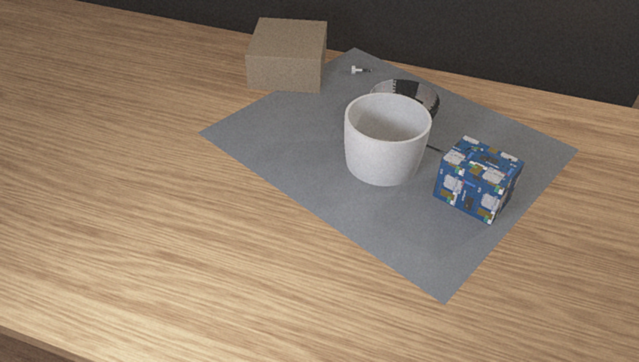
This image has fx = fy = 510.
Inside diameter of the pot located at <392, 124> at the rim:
5.0 in
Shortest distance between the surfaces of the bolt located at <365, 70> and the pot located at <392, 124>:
8.2 in
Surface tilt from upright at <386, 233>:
90°
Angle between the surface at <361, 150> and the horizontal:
87°
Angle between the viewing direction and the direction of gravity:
47°
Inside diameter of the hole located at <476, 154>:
1.5 in
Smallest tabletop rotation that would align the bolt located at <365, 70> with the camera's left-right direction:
1°
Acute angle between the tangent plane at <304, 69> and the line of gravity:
0°
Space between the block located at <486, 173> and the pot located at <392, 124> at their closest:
1.6 in
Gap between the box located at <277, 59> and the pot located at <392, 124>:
6.4 in
